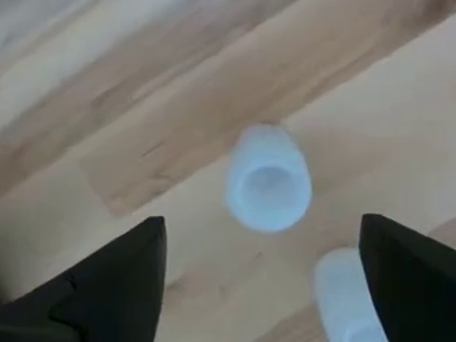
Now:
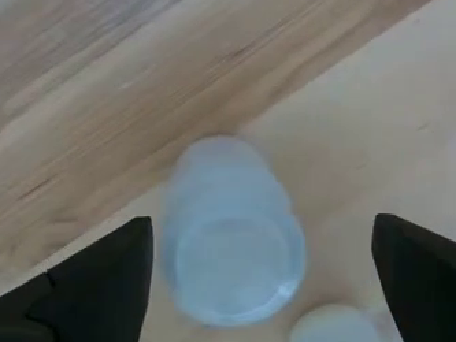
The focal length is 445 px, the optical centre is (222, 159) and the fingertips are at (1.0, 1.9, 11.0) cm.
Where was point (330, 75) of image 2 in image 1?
[347, 86]
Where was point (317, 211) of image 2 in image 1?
[332, 181]
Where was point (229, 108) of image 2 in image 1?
[277, 104]
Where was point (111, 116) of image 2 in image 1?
[198, 106]
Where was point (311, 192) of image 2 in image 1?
[329, 167]
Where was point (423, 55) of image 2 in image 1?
[414, 73]
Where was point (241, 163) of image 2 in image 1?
[278, 145]
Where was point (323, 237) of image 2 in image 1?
[337, 200]
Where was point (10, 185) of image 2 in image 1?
[129, 150]
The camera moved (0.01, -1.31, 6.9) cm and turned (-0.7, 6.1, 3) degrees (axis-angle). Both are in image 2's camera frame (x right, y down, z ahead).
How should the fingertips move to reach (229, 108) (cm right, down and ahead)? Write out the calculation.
Same point in image 1: (277, 104)
Lens distortion: small
With the camera's turn undone = (277, 104) rotated by (0.7, -6.1, -3) degrees = (226, 97)
Shift in y = 97 - 108 = -11 px
Pixels from centre = 97 - 159 = -62 px
Depth = (focal length · move down - pixels from centre · move ahead) / shift = (445 · (-1.31) - (-62) · 6.9) / (-11) = (-582.95 - (-427.8)) / (-11) = -155.15 / (-11) = 14.1 cm
Right of the camera = (x - centre x) · depth / focal length = (229 - 222) · 14.1 / 445 = 0.2 cm
Down from the camera = (y - centre y) · depth / focal length = (108 - 159) · 14.1 / 445 = -1.6 cm
Offset = (right, down, depth) - fingertips = (0.2, -1.6, 14.1) - (1.0, 1.9, 11.0) = (-0.8, -3.5, 3.1) cm
Between the fingers? no
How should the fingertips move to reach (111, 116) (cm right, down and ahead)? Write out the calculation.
Same point in image 1: (198, 106)
Lens distortion: small
With the camera's turn undone = (198, 106) rotated by (0.7, -6.1, -3) degrees = (147, 102)
Shift in x = 147 - 111 = 36 px
Pixels from centre = 147 - 222 = -75 px
Depth = (focal length · move right - pixels from centre · move ahead) / shift = (445 · 0.01 - (-75) · 6.9) / 36 = (4.45 - (-517.5)) / 36 = 521.95 / 36 = 14.5 cm
Right of the camera = (x - centre x) · depth / focal length = (111 - 222) · 14.5 / 445 = -3.6 cm
Down from the camera = (y - centre y) · depth / focal length = (116 - 159) · 14.5 / 445 = -1.4 cm
Offset = (right, down, depth) - fingertips = (-3.6, -1.4, 14.5) - (1.0, 1.9, 11.0) = (-4.6, -3.3, 3.5) cm
Between the fingers? no
